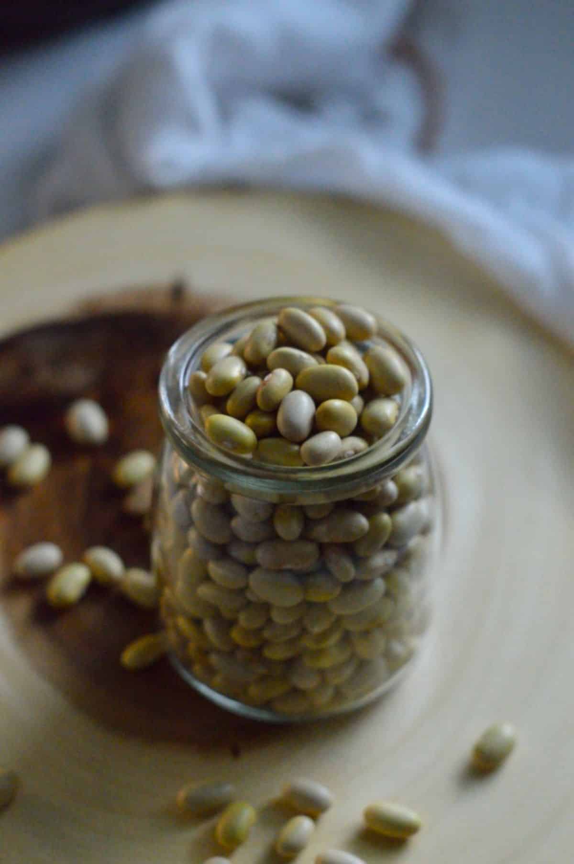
Q: Is the pile of beans inside jar at (297, 557) at less than 30 inches from the camera?
A: yes
Q: Is the jar mouth at less than 5.1 inches from the camera?
A: no
Q: Is the glass jar at (297, 591) at less than 7 inches from the camera?
A: no
Q: Is the pale yellow bean at (327, 382) at less than 20 inches from the camera?
A: yes
Q: Is the beige bean at (287, 554) at less than 6 inches from the camera?
A: no
